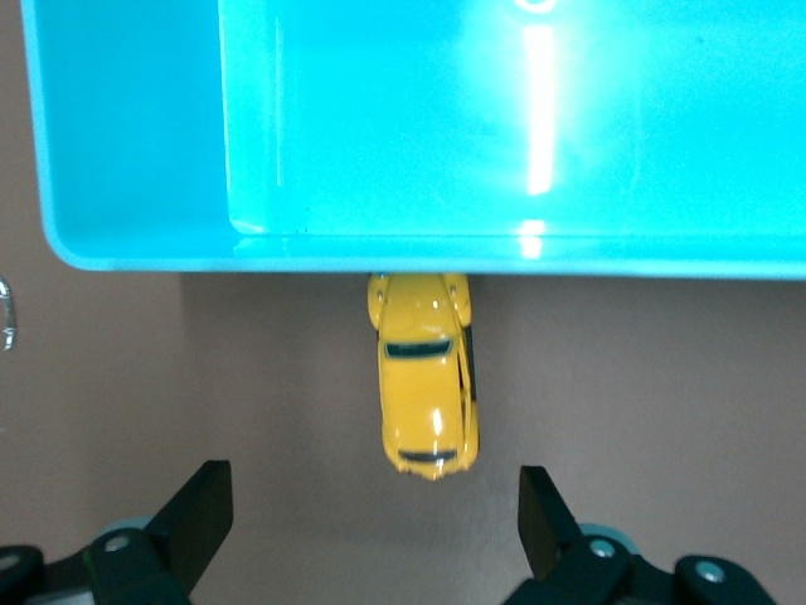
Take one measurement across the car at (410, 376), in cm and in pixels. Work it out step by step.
Actual span ≈ 4.2 cm
Edges: (378, 379), (471, 373)
Span in the image = √((471 - 378)² + (379 - 373)²) = 93 px
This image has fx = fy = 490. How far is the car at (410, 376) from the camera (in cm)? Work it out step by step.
Depth = focal length · actual span / span in the image = 490 · 4.2 / 93 = 22.1 cm
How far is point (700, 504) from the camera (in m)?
0.239
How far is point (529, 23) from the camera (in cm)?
21.5
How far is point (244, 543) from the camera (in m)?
0.275
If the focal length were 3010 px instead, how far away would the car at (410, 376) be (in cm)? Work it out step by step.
Depth = focal length · actual span / span in the image = 3010 · 4.2 / 93 = 135.9 cm
